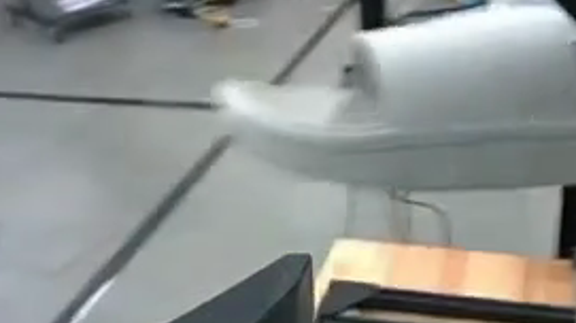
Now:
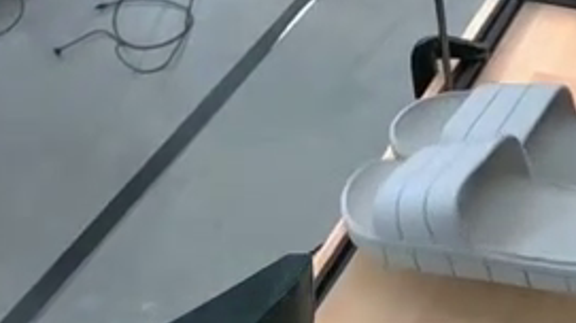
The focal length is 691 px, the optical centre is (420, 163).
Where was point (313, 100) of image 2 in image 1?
out of view
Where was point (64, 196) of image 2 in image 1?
out of view
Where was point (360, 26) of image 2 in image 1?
[160, 308]
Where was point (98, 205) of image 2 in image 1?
out of view
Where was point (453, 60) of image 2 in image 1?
out of view
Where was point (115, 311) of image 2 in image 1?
out of view
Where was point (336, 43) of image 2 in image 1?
out of view
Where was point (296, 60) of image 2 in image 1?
out of view
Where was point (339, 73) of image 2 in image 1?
out of view
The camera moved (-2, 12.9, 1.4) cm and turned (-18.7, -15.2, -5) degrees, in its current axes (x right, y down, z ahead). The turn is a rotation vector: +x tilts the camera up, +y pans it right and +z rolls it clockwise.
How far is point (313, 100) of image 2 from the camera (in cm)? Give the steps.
In image 1: out of view, so can't triangulate
Depth ~ 214.9 cm
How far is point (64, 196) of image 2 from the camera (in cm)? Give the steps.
In image 1: out of view, so can't triangulate
Depth ~ 202.5 cm
